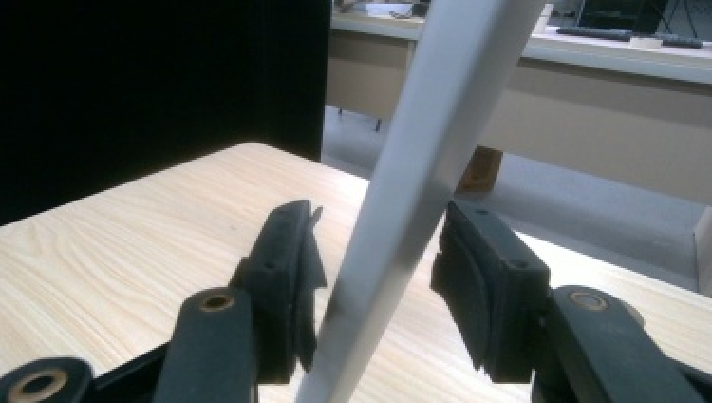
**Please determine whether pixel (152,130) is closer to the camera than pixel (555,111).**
yep

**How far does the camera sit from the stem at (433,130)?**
6.2 cm

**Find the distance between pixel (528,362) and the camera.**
7.7 cm

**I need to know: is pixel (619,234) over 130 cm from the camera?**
yep

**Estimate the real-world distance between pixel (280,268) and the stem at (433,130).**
3.5 cm

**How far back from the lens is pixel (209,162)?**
60.0 cm

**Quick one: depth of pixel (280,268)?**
7.3 cm

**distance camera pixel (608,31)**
154.4 cm

